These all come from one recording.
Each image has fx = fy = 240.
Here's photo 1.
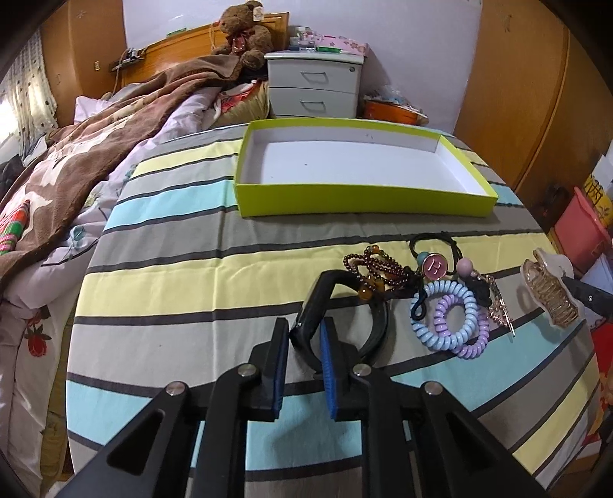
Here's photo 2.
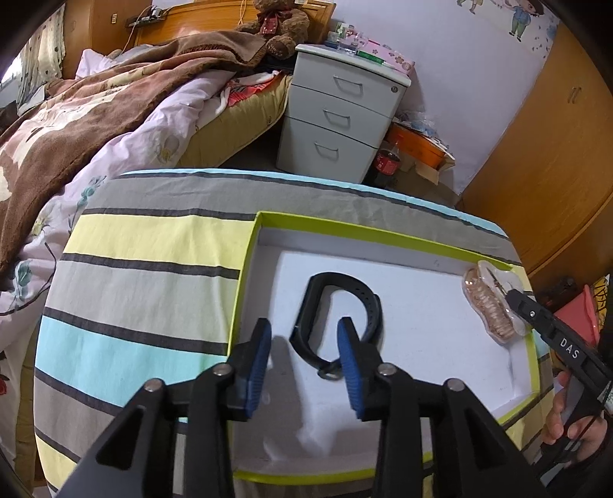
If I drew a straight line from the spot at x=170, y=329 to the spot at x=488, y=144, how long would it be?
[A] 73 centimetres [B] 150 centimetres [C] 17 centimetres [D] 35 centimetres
[B] 150 centimetres
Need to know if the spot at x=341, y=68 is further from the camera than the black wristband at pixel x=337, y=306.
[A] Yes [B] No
[A] Yes
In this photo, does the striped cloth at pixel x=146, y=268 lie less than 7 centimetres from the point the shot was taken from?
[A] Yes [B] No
[B] No
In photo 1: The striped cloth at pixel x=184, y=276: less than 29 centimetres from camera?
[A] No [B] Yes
[B] Yes
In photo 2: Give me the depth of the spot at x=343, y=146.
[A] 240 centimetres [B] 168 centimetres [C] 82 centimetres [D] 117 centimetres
[C] 82 centimetres
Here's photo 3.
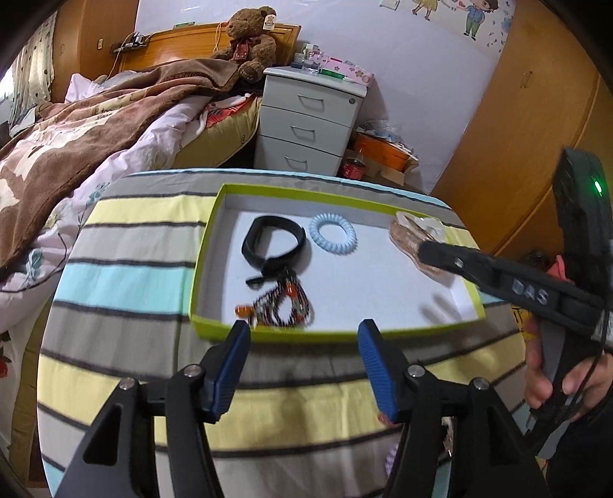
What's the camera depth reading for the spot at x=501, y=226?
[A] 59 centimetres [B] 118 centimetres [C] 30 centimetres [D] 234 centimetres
[A] 59 centimetres
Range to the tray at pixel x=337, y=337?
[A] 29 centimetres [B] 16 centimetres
[B] 16 centimetres
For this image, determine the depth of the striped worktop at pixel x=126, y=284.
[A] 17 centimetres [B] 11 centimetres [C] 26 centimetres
[A] 17 centimetres
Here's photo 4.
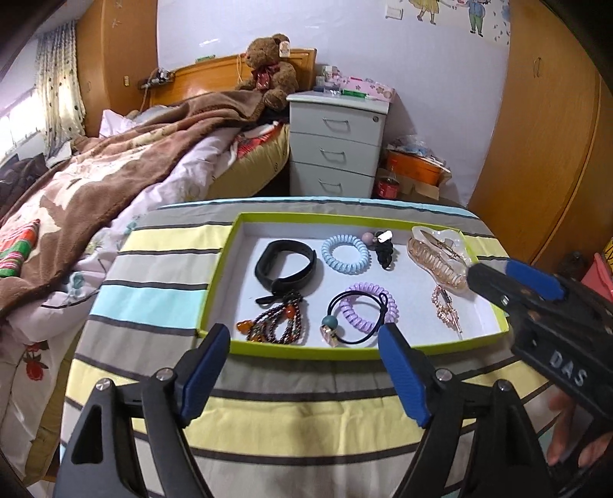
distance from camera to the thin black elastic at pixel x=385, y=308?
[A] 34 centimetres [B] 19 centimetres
[B] 19 centimetres
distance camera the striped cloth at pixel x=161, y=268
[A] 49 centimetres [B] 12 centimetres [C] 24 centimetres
[C] 24 centimetres
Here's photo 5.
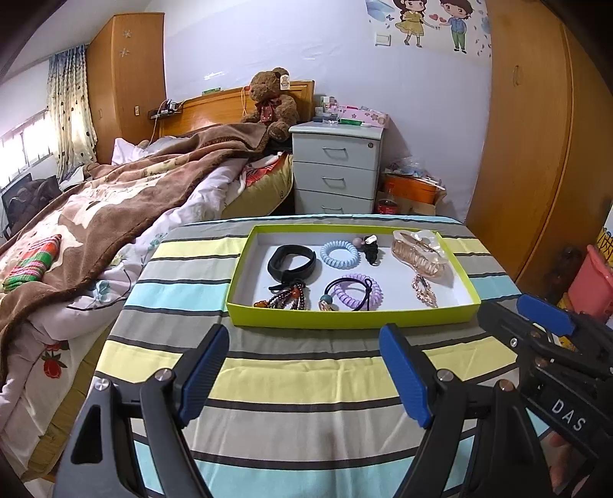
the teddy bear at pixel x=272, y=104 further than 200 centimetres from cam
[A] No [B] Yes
[A] No
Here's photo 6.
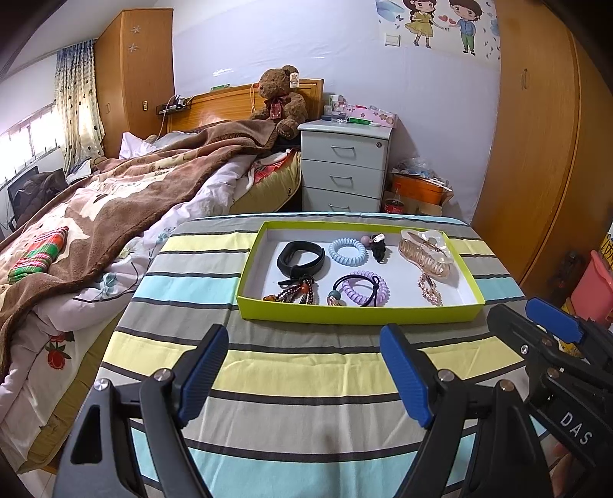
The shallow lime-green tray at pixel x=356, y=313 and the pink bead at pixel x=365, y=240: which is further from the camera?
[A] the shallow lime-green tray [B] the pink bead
[B] the pink bead
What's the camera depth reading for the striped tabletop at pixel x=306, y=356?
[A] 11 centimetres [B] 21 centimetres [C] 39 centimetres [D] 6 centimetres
[B] 21 centimetres
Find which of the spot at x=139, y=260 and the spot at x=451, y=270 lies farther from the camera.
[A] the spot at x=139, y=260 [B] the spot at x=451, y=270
[A] the spot at x=139, y=260
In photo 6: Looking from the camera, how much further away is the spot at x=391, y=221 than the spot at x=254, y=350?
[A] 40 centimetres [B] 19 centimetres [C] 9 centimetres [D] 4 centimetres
[B] 19 centimetres
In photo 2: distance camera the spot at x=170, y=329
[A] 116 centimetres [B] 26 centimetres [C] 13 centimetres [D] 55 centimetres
[C] 13 centimetres
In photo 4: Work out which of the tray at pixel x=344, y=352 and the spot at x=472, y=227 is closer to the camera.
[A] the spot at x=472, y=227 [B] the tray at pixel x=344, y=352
[B] the tray at pixel x=344, y=352
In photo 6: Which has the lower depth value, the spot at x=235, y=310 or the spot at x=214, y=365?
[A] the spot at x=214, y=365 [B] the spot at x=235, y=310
[A] the spot at x=214, y=365
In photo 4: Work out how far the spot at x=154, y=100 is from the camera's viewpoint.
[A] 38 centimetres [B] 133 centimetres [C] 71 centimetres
[B] 133 centimetres
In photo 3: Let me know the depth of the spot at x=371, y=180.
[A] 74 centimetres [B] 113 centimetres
[B] 113 centimetres
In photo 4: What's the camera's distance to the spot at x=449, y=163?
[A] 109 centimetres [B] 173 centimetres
[A] 109 centimetres
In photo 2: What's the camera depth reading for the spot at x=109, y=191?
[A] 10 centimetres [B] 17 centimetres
[B] 17 centimetres
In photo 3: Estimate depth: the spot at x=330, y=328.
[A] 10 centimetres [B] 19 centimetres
[B] 19 centimetres
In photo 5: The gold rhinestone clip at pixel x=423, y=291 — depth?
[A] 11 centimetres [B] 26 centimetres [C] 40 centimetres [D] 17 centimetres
[B] 26 centimetres
